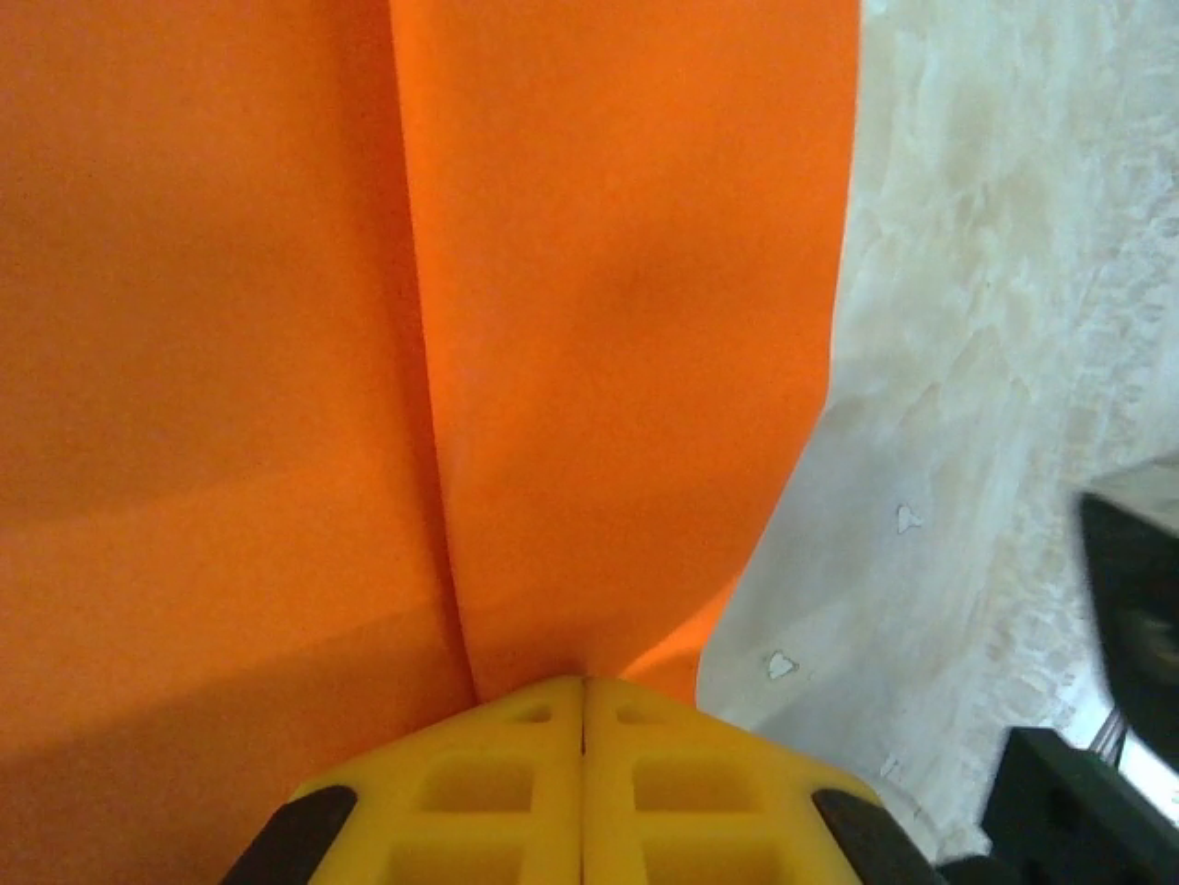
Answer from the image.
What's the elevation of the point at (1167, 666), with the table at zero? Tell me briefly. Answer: Its height is 0.054 meters.
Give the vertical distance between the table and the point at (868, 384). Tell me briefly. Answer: Its height is 0.000 meters.
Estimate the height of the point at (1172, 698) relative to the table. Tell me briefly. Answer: Its height is 0.055 meters.
